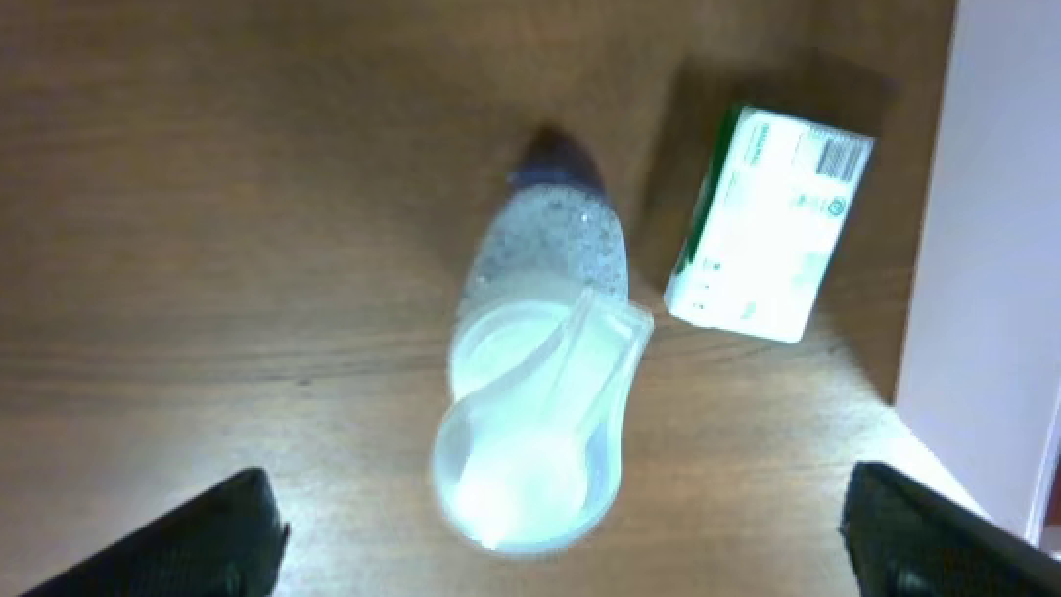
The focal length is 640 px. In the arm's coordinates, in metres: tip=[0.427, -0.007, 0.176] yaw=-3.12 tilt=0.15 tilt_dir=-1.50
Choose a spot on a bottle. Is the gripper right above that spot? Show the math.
Bottle: at (513, 431)
Going straight down, the gripper lands at: (567, 410)
Offset right in the picture ≈ -0.010 m
Offset up in the picture ≈ -0.004 m
Picture right, in the arm's axes = (cos(yaw), sin(yaw)) = (cos(-3.12), sin(-3.12)) = (-1.000, -0.022)
Picture up, in the arm's axes = (-sin(yaw), cos(yaw)) = (0.022, -1.000)
Move = offset right * picture right + offset up * picture up = -0.010 * (-1.000, -0.022) + (-0.004) * (0.022, -1.000) = (0.010, 0.004) m
New position = tip + move = (0.427, -0.007) + (0.010, 0.004) = (0.437, -0.003) m
Distance to move = sqrt(0.010^2 + 0.004^2) = 0.011 m
Lined up (within 0.02 m)? 0.011 < 0.02, so yes
